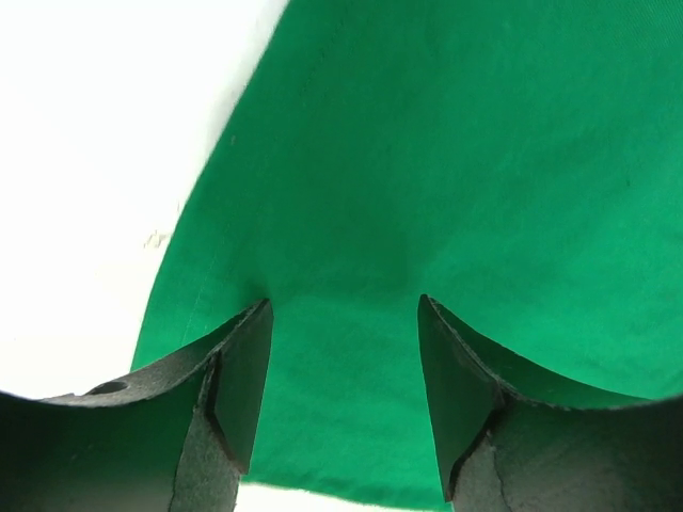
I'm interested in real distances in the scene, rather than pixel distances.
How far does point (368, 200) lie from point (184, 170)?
0.060 meters

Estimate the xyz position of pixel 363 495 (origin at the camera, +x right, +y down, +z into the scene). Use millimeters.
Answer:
(8, 126, 220)

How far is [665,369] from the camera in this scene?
0.211m

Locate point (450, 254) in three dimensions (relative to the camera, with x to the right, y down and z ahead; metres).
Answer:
(0.039, -0.001, 0.159)

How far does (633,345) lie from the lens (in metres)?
0.199

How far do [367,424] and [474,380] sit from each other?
123 millimetres

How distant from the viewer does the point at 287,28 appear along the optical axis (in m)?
0.114

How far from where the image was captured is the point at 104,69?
0.113m

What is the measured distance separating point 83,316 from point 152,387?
0.094 meters

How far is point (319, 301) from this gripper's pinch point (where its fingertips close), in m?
0.013

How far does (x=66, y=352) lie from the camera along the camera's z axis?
0.154 metres

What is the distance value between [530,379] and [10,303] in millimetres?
163

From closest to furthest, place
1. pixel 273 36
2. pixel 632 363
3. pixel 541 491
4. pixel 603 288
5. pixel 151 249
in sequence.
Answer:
pixel 541 491
pixel 273 36
pixel 151 249
pixel 603 288
pixel 632 363

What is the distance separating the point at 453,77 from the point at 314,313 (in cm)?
9.5

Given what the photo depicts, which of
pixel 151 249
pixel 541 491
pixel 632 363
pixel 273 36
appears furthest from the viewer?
pixel 632 363

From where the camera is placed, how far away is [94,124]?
119mm

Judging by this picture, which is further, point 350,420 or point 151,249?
point 350,420

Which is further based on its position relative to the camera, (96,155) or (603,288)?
(603,288)

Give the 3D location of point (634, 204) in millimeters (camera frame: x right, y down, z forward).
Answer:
(111, -21, 160)

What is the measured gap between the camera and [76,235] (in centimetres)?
13.4

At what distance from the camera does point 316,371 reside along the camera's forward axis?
0.175m

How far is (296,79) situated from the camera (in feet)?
0.396

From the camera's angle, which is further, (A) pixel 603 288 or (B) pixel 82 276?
(A) pixel 603 288

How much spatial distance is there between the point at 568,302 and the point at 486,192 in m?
0.070

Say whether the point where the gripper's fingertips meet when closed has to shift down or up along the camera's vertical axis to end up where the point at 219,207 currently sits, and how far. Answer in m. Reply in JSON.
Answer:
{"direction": "up", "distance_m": 0.035}

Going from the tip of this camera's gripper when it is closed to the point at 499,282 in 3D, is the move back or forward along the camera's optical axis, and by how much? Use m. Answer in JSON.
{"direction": "forward", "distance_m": 0.019}

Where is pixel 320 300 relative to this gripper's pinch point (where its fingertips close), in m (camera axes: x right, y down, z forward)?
(-0.008, -0.002, 0.010)
